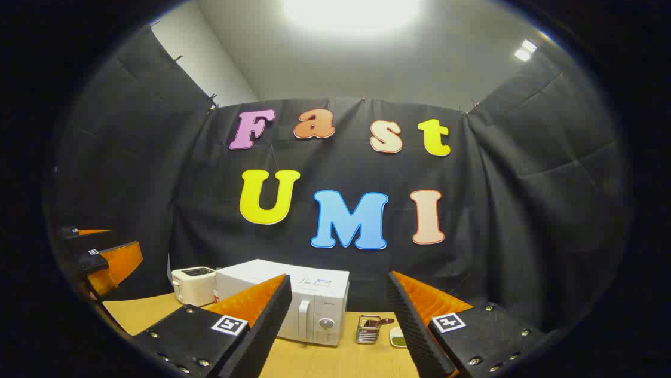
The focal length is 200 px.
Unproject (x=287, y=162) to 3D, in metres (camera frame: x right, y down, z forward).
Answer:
(-0.253, -0.156, 0.976)

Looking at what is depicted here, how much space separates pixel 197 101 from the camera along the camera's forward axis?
0.952 metres

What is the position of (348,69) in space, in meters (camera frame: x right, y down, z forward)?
(0.158, -1.712, 1.990)

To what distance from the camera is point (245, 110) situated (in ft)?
3.684

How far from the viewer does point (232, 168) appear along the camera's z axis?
974 mm

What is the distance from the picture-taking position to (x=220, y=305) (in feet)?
0.266

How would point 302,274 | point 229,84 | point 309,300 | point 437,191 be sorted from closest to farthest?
point 309,300 < point 302,274 < point 437,191 < point 229,84

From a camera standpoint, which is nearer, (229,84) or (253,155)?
(253,155)

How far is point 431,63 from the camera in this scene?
1.574 metres

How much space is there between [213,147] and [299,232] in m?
0.828

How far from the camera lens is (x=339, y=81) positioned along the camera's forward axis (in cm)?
220.9

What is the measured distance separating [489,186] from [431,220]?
0.403 m

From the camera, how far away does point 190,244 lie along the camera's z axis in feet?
2.705

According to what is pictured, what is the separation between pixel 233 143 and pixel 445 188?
4.065 ft

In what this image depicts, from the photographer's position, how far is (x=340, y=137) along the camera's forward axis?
101.7 cm

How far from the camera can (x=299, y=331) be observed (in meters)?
0.395

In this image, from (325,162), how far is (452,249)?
0.802 meters

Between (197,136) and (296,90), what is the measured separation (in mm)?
1849

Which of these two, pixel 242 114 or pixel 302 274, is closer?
pixel 302 274

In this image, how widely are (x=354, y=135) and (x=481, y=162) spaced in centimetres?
76.3

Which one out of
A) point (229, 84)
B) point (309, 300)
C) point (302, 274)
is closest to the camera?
point (309, 300)

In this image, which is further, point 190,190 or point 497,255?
point 190,190

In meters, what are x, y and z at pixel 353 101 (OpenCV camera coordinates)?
(0.113, -0.641, 1.117)
